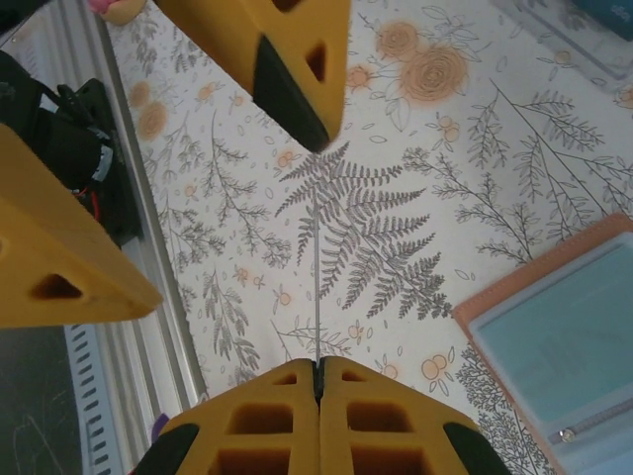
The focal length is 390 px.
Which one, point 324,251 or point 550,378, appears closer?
point 550,378

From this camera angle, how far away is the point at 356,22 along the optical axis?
0.304 m

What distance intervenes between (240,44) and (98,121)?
0.402 meters

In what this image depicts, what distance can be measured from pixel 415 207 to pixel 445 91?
0.082 meters

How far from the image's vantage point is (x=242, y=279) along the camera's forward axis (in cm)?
30.0

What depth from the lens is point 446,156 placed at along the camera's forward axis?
0.834 ft

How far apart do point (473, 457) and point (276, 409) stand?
0.034 meters

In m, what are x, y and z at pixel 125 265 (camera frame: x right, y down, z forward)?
(-0.036, 0.005, 0.073)

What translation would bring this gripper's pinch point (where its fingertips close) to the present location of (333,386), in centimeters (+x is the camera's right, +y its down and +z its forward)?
(0.3, -0.5, -1.8)

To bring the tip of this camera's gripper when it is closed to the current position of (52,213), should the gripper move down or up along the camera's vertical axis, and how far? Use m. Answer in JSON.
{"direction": "up", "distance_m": 0.038}

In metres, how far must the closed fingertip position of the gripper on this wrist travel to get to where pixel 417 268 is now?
0.167

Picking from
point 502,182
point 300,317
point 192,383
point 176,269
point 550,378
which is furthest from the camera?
point 176,269

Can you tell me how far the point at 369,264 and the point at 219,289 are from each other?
4.87 inches

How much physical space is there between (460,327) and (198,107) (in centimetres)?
28.9

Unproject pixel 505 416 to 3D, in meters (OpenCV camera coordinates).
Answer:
(0.103, 0.099, 0.212)

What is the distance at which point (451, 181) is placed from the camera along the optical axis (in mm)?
250

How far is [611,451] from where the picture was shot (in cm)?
18.7

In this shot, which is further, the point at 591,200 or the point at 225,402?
the point at 591,200

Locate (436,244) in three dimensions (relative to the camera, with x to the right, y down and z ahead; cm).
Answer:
(7.5, 0.5, 24.6)

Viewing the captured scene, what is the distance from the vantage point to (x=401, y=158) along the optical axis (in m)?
0.267

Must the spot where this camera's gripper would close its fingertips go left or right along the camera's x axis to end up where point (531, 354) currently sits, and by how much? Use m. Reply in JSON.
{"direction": "right", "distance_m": 0.112}

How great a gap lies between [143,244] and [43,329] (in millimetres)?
148

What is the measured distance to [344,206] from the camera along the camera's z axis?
0.909 feet

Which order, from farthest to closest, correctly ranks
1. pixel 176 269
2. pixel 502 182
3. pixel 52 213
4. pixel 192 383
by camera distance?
1. pixel 176 269
2. pixel 192 383
3. pixel 502 182
4. pixel 52 213

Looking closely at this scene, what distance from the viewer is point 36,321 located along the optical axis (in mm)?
58

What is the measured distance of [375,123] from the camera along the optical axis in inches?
11.03

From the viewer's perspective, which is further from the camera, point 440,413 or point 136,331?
point 136,331
